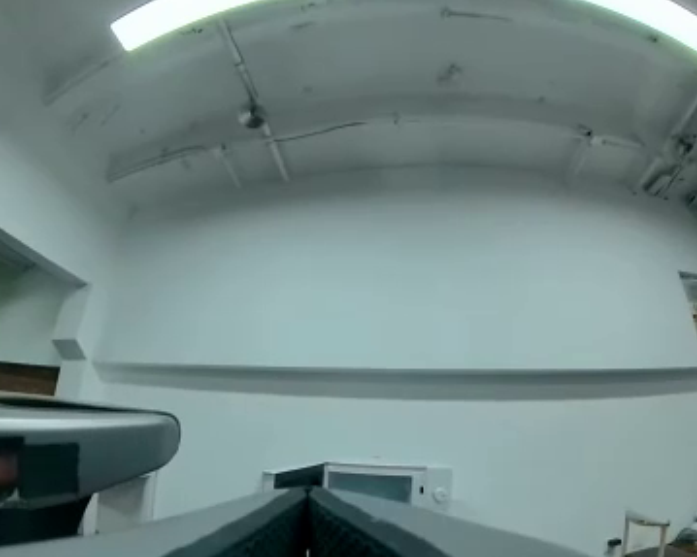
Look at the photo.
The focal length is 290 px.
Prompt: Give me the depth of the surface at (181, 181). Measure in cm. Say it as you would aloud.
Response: Two hundred thirty centimetres

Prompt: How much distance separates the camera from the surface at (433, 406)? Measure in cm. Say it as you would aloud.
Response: One hundred fifty-one centimetres

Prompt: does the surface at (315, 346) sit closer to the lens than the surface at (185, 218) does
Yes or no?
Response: Yes

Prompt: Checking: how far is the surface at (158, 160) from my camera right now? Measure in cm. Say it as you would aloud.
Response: Two hundred eight centimetres

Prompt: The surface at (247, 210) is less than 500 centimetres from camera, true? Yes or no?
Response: Yes

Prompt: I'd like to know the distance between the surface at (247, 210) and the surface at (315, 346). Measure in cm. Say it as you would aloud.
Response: One hundred twenty-four centimetres

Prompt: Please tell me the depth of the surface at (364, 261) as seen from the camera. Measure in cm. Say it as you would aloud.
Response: One hundred eighty-six centimetres

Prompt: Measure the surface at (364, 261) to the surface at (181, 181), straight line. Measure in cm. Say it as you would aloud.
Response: One hundred seventy-four centimetres

